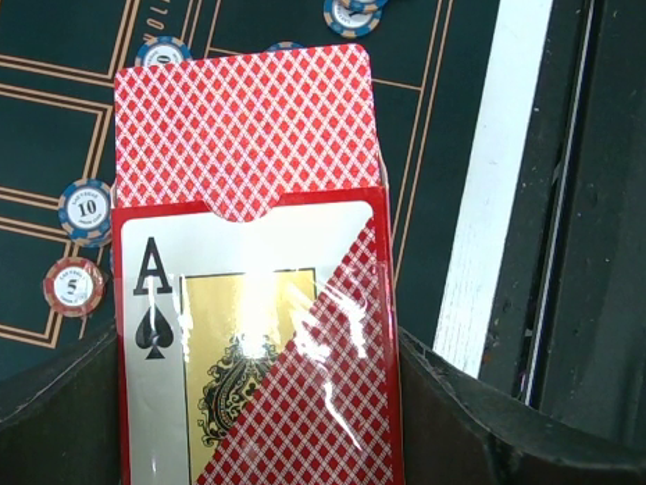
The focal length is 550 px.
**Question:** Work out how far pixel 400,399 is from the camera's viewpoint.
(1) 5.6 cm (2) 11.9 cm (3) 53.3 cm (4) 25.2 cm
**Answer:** 2

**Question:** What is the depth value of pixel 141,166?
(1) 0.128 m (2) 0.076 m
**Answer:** 1

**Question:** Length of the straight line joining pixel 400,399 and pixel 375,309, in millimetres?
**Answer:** 20 mm

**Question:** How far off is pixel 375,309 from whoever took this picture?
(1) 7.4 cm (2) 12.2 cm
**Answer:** 2

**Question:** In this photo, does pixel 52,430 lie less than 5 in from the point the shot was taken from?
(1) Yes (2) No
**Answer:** 1

